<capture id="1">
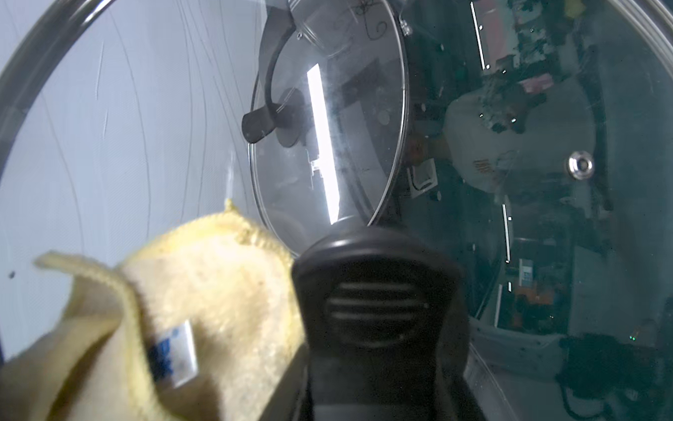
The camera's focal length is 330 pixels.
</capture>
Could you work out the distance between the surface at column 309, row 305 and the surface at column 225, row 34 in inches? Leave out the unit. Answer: 26.1
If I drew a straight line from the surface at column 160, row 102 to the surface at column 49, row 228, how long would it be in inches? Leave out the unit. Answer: 8.3
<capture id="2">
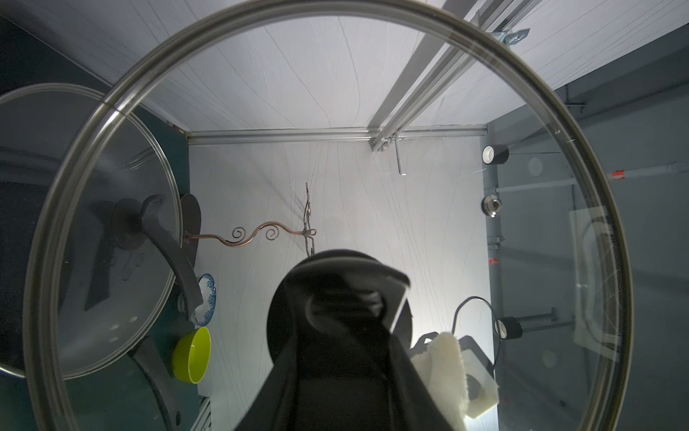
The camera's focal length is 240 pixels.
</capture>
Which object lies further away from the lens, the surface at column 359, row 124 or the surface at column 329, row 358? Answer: surface at column 359, row 124
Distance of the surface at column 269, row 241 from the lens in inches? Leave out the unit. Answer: 28.5
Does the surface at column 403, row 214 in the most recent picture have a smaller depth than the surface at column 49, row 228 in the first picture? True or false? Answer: False.
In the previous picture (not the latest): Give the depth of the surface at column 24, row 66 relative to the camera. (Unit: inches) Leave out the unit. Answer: 5.0
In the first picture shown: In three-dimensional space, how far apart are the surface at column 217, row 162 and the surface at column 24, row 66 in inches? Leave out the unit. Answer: 18.1
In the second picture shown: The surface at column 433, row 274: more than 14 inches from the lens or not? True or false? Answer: True.
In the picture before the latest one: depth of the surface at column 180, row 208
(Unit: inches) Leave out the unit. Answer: 21.2
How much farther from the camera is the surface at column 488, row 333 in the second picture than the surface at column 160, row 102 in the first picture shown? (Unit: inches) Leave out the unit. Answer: 10.6
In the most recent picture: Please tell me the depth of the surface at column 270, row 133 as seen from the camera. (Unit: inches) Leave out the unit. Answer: 28.2
